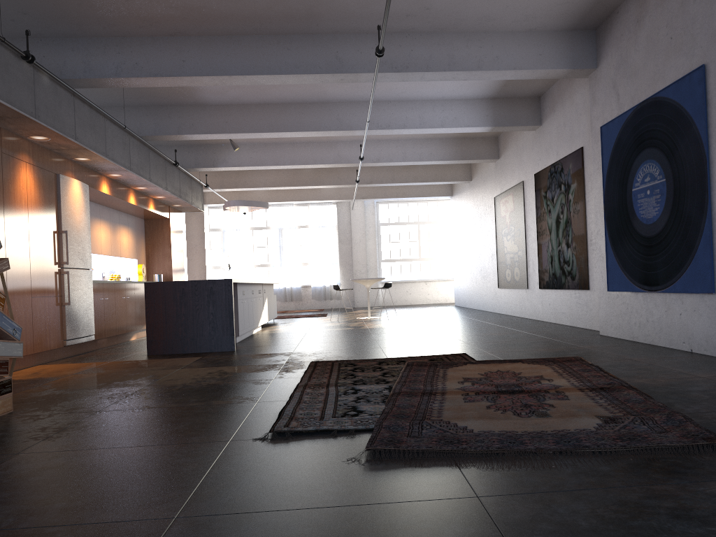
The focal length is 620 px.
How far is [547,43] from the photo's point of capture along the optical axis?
7972 mm

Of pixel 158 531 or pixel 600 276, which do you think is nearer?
pixel 158 531

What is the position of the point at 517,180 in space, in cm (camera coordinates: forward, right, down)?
(1247, 269, -204)

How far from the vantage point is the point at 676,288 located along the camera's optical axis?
6323mm

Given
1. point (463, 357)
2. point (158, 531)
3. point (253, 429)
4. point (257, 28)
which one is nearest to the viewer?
point (158, 531)

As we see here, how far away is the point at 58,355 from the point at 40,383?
2.42 m

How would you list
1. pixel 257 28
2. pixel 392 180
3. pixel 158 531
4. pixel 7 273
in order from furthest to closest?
pixel 392 180
pixel 257 28
pixel 7 273
pixel 158 531

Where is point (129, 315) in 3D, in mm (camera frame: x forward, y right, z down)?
(10738, -4416, 584)

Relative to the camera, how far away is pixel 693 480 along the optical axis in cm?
238

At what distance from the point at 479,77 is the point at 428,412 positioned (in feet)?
18.9

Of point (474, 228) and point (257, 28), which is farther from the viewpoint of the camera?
point (474, 228)

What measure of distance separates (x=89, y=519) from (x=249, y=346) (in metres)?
6.58

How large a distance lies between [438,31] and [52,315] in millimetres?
6083

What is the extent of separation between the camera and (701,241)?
19.2 feet

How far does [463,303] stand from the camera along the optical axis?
60.6 ft

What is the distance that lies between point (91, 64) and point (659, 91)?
259 inches

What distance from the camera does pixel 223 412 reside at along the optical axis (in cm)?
409

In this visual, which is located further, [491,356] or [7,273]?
[7,273]

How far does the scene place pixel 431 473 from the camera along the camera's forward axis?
260 cm

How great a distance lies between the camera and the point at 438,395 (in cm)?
421

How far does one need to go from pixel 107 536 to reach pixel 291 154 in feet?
39.5

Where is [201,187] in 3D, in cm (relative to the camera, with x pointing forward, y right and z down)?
(1464, -432, -223)

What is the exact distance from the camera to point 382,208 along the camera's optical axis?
22421 mm
